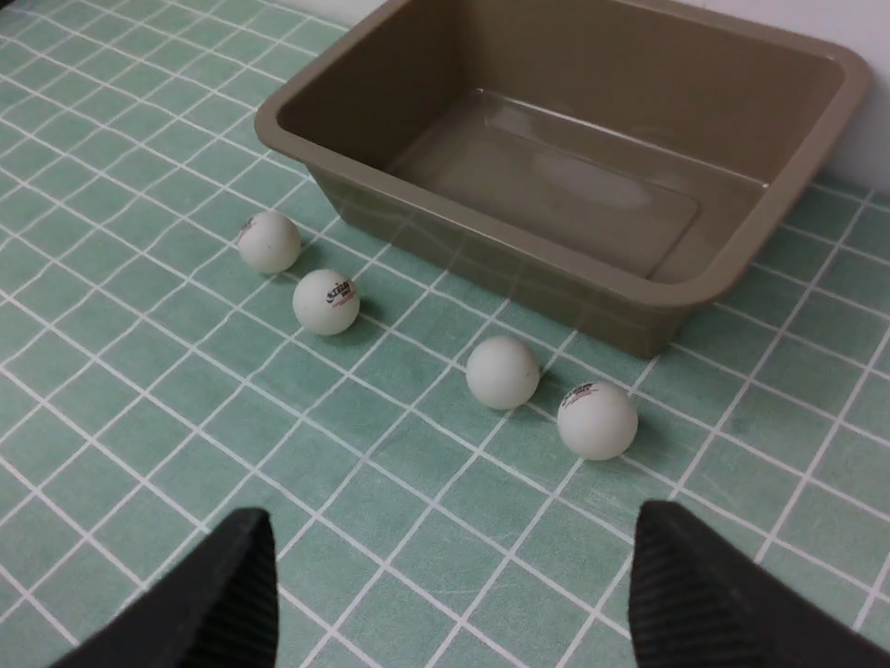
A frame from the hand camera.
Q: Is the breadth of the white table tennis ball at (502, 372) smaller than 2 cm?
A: No.
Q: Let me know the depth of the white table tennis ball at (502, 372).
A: 38.9 cm.
